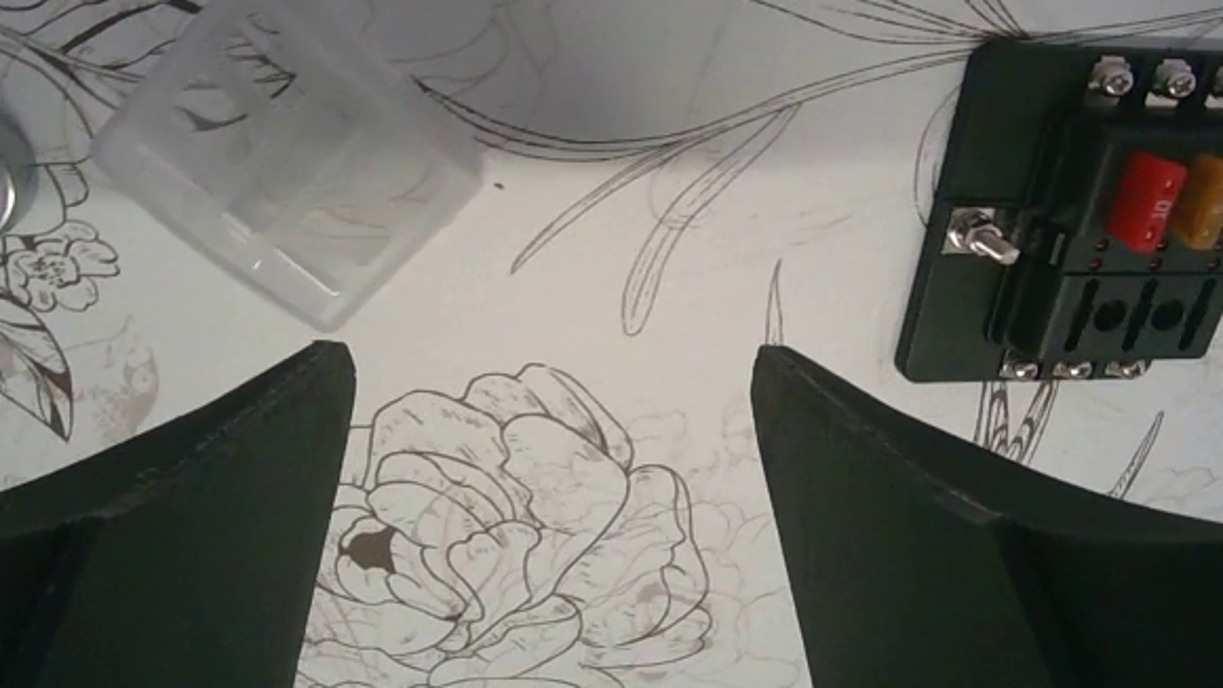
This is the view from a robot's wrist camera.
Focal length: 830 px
How far is the red fuse at 1152,182 from me, looking through this camera? A rough figure will do. Spell it out. -> Seventeen centimetres
Camera-to-fuse box at 1076,258 range? A rough figure will do. Spell it out. -> Eighteen centimetres
What does the red fuse at 1152,182 measure lengthwise? A rough figure will do. Spell it out. -> Two centimetres
What's the distance to the yellow fuse at 1198,220 from the camera position? A rough figure will do. Spell it out. -> Seventeen centimetres
